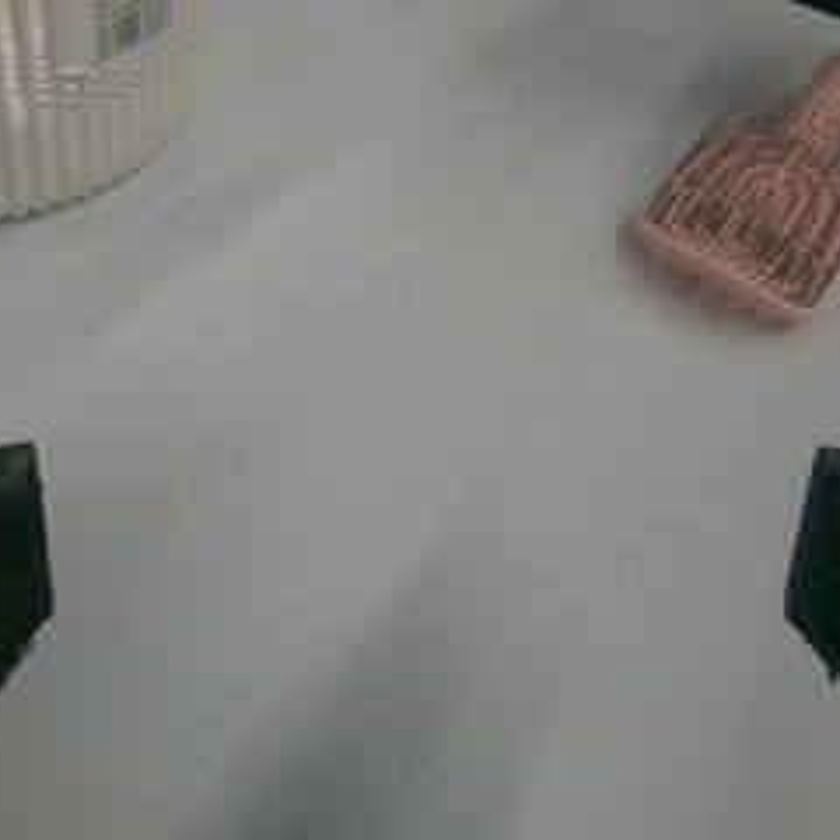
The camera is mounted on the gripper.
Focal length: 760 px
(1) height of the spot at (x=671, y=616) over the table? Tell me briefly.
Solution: The spot at (x=671, y=616) is 0 millimeters above the table.
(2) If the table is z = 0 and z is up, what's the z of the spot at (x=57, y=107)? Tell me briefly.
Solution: Measured up from the table, the spot at (x=57, y=107) is at 40 millimeters.
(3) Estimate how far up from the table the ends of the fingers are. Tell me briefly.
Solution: The fingertips are 71 millimeters off the table.
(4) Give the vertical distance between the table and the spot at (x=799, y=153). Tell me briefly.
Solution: The spot at (x=799, y=153) is 20 millimeters above the table.
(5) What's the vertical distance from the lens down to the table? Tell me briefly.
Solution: The lens's height over the table is 161 millimeters.
